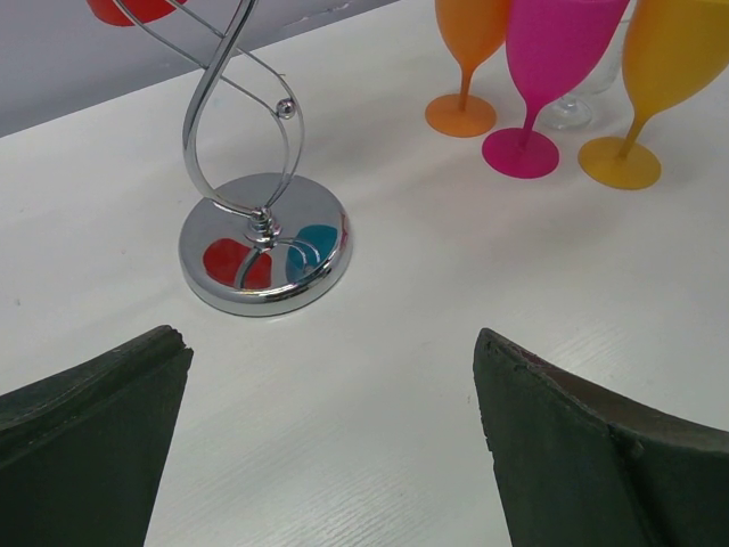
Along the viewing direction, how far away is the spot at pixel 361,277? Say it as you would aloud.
forty-one centimetres
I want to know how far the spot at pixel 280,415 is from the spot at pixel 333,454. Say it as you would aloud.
four centimetres
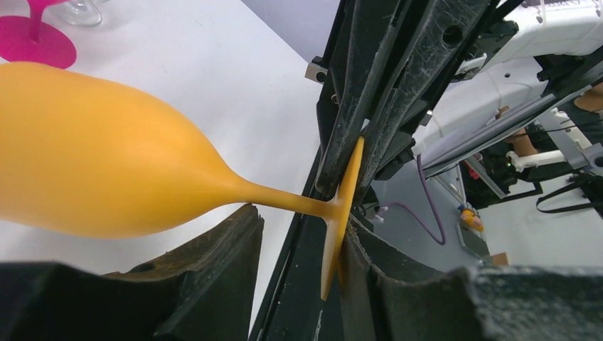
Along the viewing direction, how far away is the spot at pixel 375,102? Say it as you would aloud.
thirteen centimetres
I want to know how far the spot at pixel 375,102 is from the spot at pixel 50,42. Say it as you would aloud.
forty centimetres
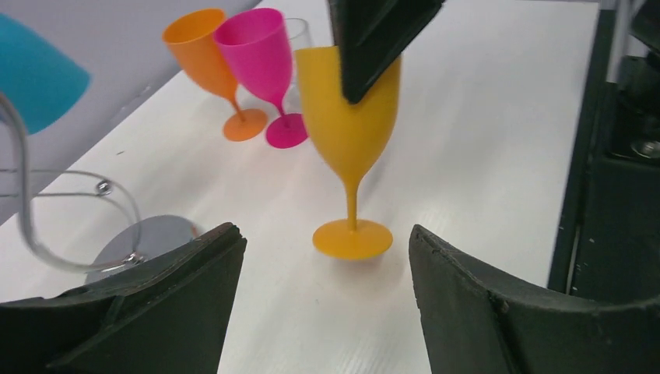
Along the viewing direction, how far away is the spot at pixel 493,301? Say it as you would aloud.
seven centimetres
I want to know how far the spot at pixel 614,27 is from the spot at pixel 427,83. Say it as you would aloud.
thirty-one centimetres
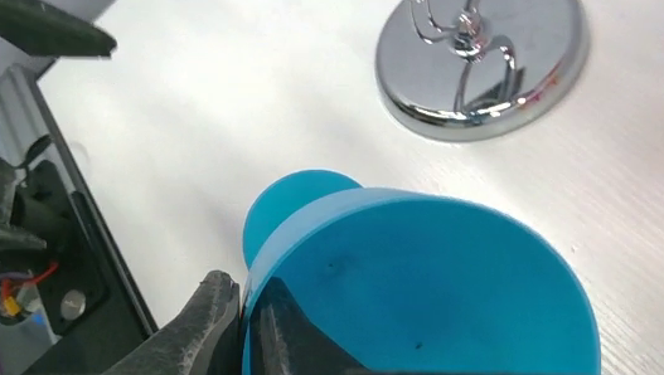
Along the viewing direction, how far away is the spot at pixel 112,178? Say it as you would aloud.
fifty-three centimetres
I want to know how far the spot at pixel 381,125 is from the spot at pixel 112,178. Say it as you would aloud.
twenty-eight centimetres
